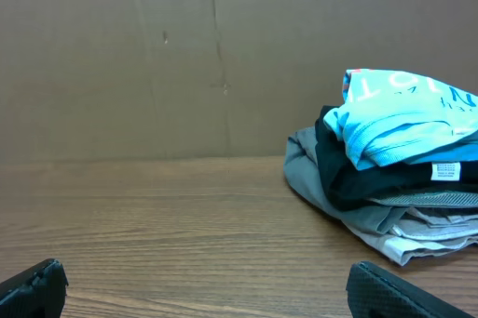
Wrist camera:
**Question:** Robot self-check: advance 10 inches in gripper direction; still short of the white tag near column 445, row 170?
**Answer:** No.

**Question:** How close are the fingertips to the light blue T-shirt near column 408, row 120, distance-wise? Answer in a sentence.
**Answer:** Measured from the fingertips, the light blue T-shirt near column 408, row 120 is 12.7 inches away.

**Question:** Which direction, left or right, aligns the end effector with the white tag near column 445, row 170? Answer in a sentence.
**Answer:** To reach the white tag near column 445, row 170, the hand has to go right.

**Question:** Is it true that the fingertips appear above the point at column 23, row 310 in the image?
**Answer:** Yes.

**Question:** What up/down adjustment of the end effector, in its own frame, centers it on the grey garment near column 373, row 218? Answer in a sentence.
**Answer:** The up/down offset of the grey garment near column 373, row 218 from the tool axis, in the end effector's frame, is 4.6 inches down.

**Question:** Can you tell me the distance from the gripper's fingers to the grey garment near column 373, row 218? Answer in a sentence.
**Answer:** The distance from the fingertips to the grey garment near column 373, row 218 is 11.7 inches.

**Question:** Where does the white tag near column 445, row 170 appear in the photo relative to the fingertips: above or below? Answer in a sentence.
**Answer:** In the photo, the white tag near column 445, row 170 is above the fingertips.

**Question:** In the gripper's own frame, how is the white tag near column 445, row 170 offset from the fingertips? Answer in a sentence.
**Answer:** Measured from the fingertips in the end effector's frame, the white tag near column 445, row 170 lies 9.4 inches right, 2.2 inches down and 7.9 inches forward.

